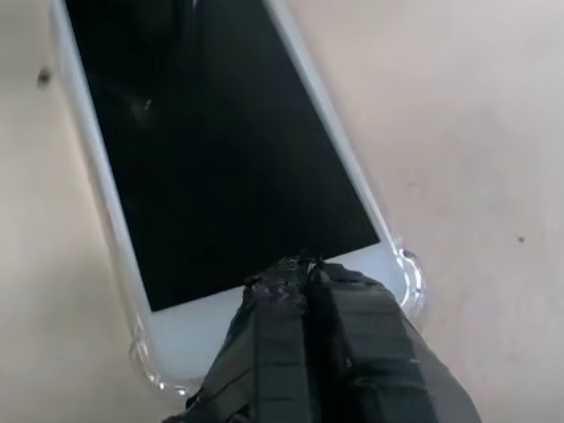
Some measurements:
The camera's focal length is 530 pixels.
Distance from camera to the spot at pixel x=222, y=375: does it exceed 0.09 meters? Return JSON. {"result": false}
